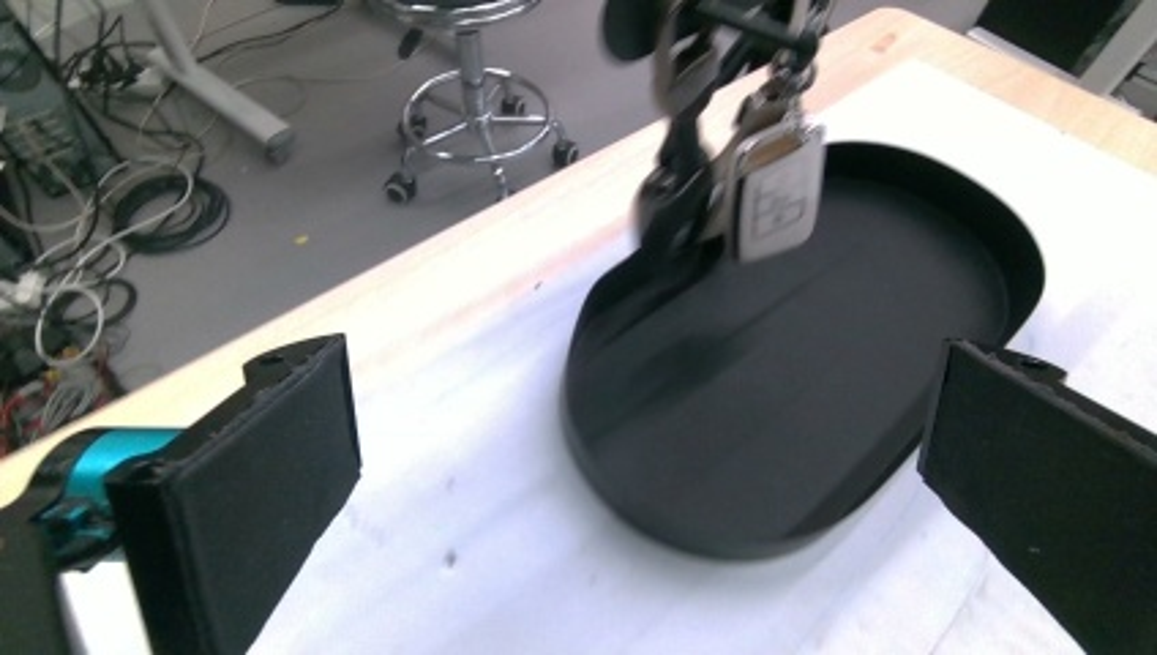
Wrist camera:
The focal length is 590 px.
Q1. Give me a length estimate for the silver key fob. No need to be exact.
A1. 2 inches

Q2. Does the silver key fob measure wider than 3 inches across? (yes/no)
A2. no

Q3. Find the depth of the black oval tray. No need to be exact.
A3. 12 inches

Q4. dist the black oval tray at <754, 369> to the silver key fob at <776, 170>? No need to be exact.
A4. 4 inches

